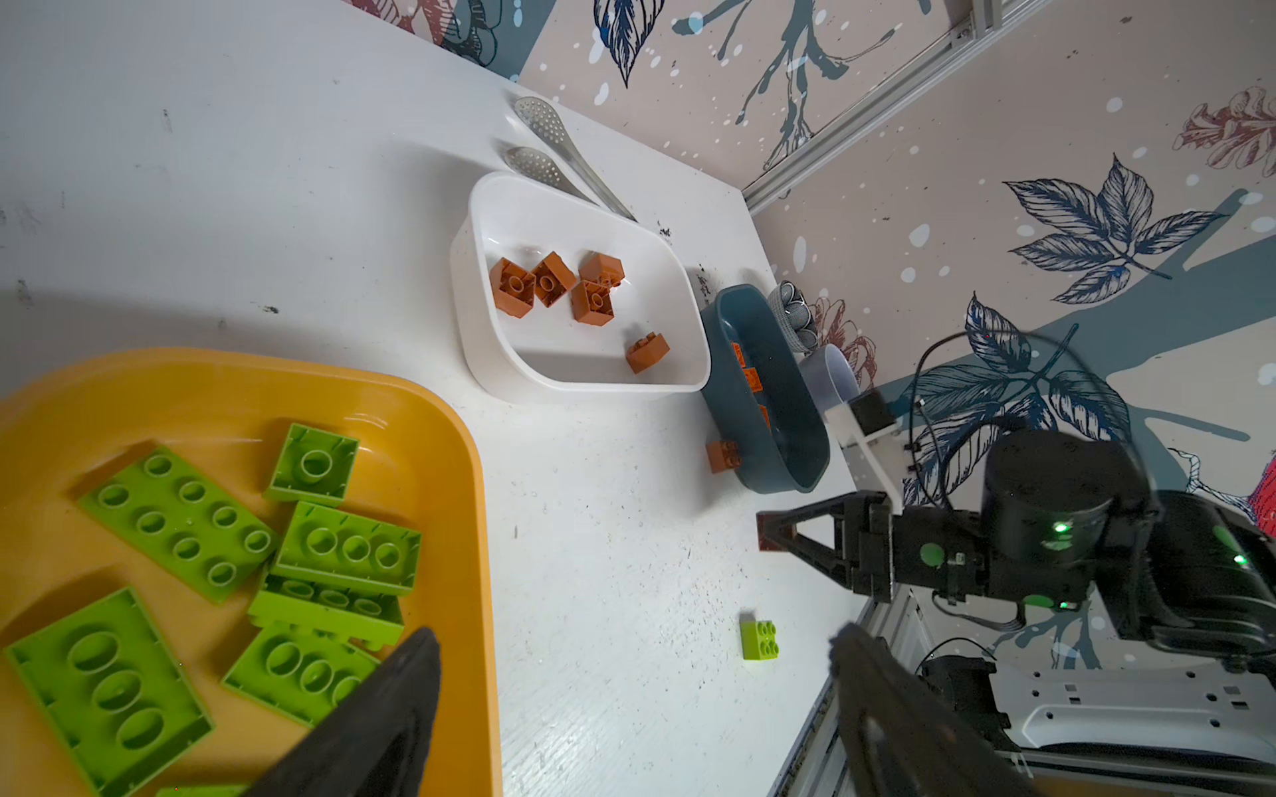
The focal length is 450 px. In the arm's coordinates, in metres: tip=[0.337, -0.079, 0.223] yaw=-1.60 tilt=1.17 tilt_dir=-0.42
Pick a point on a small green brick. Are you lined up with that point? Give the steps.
Small green brick: pixel (316, 457)
Spot straight below the gripper: (343, 671)
Error right in the image ≈ -0.045 m
Error up in the image ≈ 0.087 m
Image right, in the arm's axes = (cos(yaw), sin(yaw)) = (cos(-1.60), sin(-1.60)) = (-0.029, -1.000)
Image up, in the arm's axes = (-sin(yaw), cos(yaw)) = (1.000, -0.029)
Move = error right * image right + error up * image up = -0.045 * (-0.029, -1.000) + 0.087 * (1.000, -0.029) = (0.088, 0.042) m
New position = tip + move = (0.337, -0.079) + (0.088, 0.042) = (0.425, -0.037) m
Distance to move = sqrt(0.088^2 + 0.042^2) = 0.098 m
Lined up (within 0.02 m)? 0.098 >= 0.02, so no
